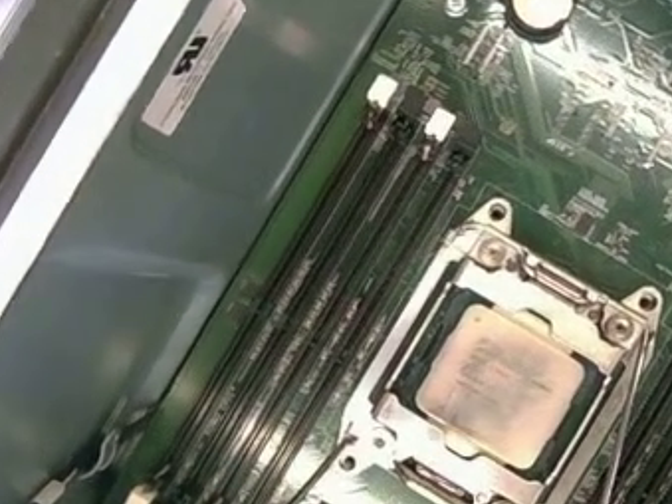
Q: I'd like the distance from the camera to the spot at pixel x=314, y=60. Tell me briefly.
A: Looks like 0.220m.
Q: What's the camera's distance to the spot at pixel x=579, y=191? Tell me briefly.
A: Approximately 0.249m.
Q: I'd like the distance from the camera to the spot at pixel x=286, y=247. Tell me briefly.
A: About 0.256m from the camera.
Q: please estimate depth for the spot at pixel x=405, y=389
Tell me briefly.
A: 0.247m or so.
Q: Estimate, in the real 3D scene, the distance from the spot at pixel x=615, y=332 to the spot at pixel x=161, y=334. Tell me briefly.
A: ~0.139m
Q: How far does the camera sit from the spot at pixel x=161, y=334? Tell me briefly.
A: The spot at pixel x=161, y=334 sits about 0.240m away.
Q: Is the gap between the camera and the spot at pixel x=615, y=332 smaller than 0.37m? Yes or no?
A: yes
Q: Quick one: depth of the spot at pixel x=560, y=378? Tell me briefly.
A: Estimated at 0.238m.
